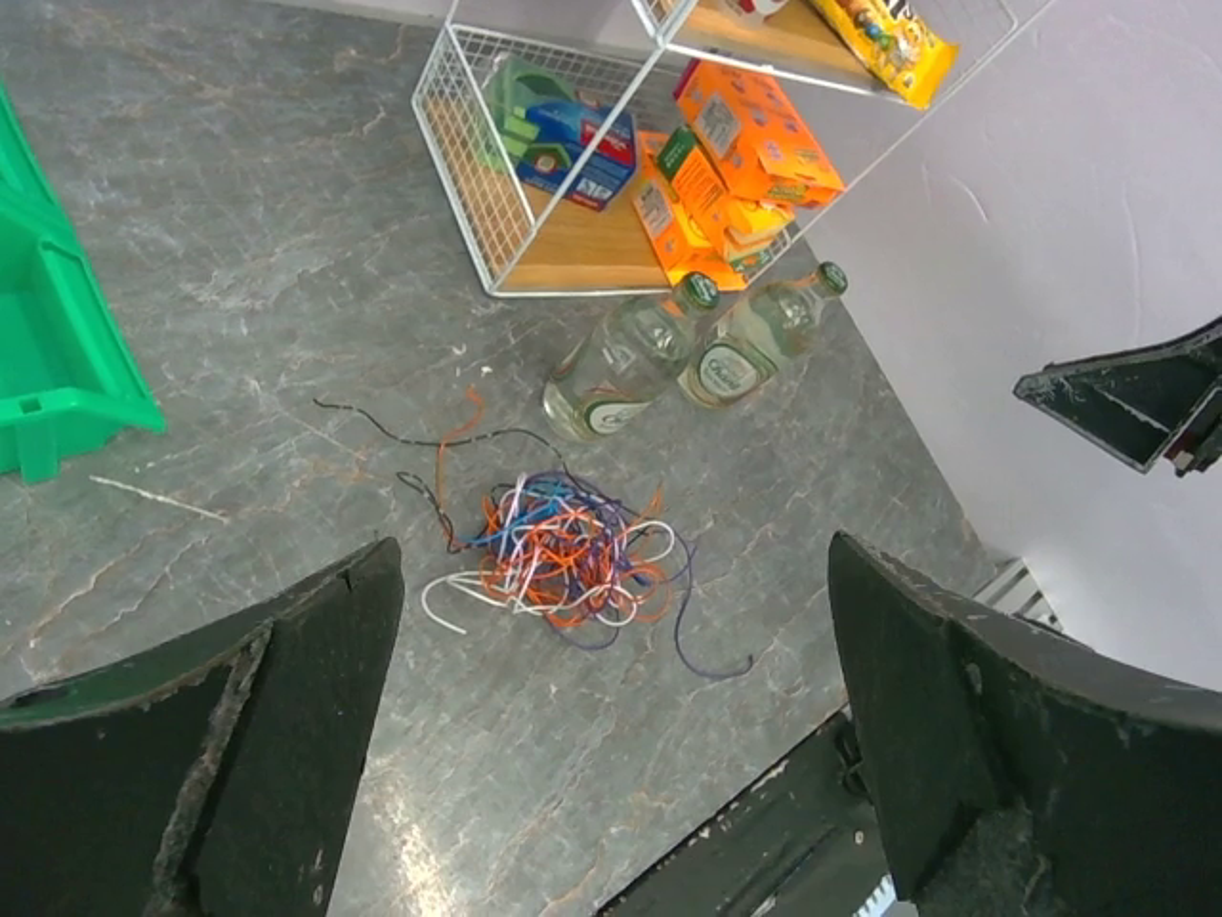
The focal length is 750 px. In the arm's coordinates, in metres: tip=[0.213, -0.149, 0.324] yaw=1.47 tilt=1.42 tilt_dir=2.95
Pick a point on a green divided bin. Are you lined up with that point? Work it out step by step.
Green divided bin: at (79, 344)
Spot straight below the gripper: (301, 765)
Gap right in the image ≈ -0.154 m
Gap up in the image ≈ 0.179 m
Image right, in the arm's axes = (cos(yaw), sin(yaw)) = (cos(1.47), sin(1.47)) = (0.101, 0.995)
Image up, in the arm's axes = (-sin(yaw), cos(yaw)) = (-0.995, 0.101)
Move = gap right × image right + gap up × image up = -0.154 × (0.101, 0.995) + 0.179 × (-0.995, 0.101) = (-0.194, -0.135) m
New position = tip + move = (0.213, -0.149) + (-0.194, -0.135) = (0.019, -0.284) m
Distance to move = √((-0.194)² + (-0.135)²) = 0.236 m
Lined up (within 0.02 m)? 0.236 ≥ 0.02, so no
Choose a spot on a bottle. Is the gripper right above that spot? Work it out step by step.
Bottle: at (642, 342)
Spot straight below the gripper: (301, 765)
Gap right in the image ≈ 0.135 m
Gap up in the image ≈ 0.248 m
Image right, in the arm's axes = (cos(yaw), sin(yaw)) = (cos(1.47), sin(1.47)) = (0.101, 0.995)
Image up, in the arm's axes = (-sin(yaw), cos(yaw)) = (-0.995, 0.101)
Move = gap right × image right + gap up × image up = 0.135 × (0.101, 0.995) + 0.248 × (-0.995, 0.101) = (-0.233, 0.159) m
New position = tip + move = (0.213, -0.149) + (-0.233, 0.159) = (-0.020, 0.010) m
Distance to move = √((-0.233)² + 0.159²) = 0.282 m
Lined up (within 0.02 m)? 0.282 ≥ 0.02, so no
